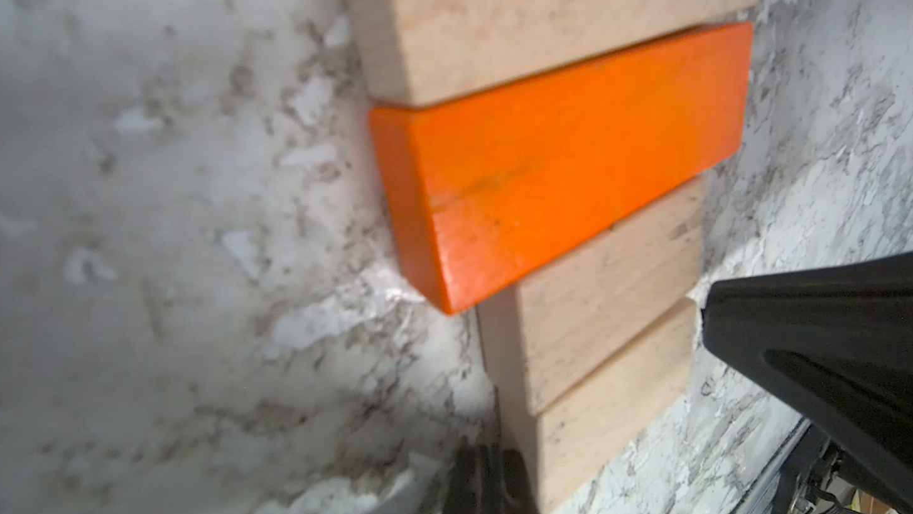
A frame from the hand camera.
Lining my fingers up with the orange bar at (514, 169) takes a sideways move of 0.5cm right.
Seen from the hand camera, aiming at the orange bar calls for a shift up.
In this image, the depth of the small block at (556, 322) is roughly 7.8cm.
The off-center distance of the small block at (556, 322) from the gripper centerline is 1.4cm right.
